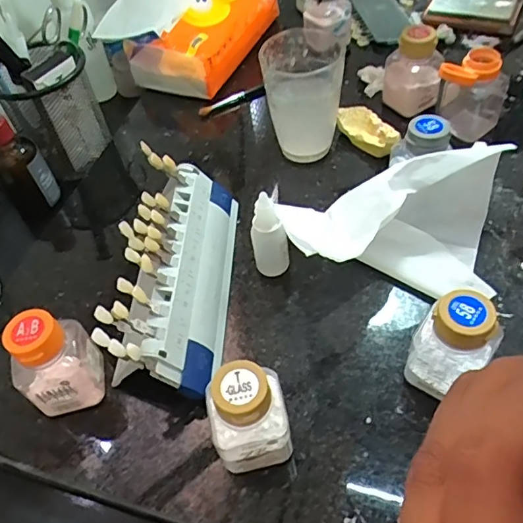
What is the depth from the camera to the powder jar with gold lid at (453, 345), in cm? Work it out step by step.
Opposite edges: (484, 295), (419, 390)
Real size parallel to the image plane ≈ 6.5 cm
Size in the image = √((484 − 419)² + (390 − 295)²) = 115 px
Focal length ≈ 510 px
Depth = focal length × real size / size in the image = 510 × 6.5 / 115 = 28.8 cm
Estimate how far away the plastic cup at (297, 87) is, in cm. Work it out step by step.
Opposite edges: (308, 29), (294, 162)
Real size parallel to the image plane ≈ 11.4 cm
Size in the image = √((308 − 294)² + (162 − 29)²) = 134 px
Depth = focal length × real size / size in the image = 510 × 11.4 / 134 = 43.4 cm
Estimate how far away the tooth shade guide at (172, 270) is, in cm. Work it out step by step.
Opposite edges: (150, 147), (114, 387)
Real size parallel to the image plane ≈ 16.9 cm
Size in the image = √((150 − 114)² + (387 − 147)²) = 243 px
Depth = focal length × real size / size in the image = 510 × 16.9 / 243 = 35.5 cm
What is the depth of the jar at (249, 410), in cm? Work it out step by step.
Opposite edges: (235, 360), (258, 469)
Real size parallel to the image plane ≈ 6.1 cm
Size in the image = √((258 − 235)² + (469 − 360)²) = 111 px
Depth = focal length × real size / size in the image = 510 × 6.1 / 111 = 28.0 cm
